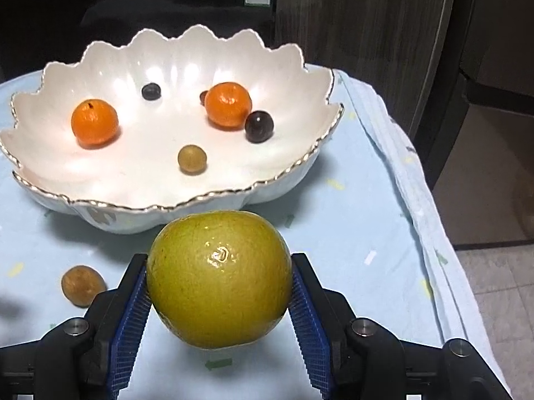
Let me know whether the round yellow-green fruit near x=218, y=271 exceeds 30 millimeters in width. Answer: yes
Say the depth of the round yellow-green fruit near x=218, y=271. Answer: 8.9 centimeters
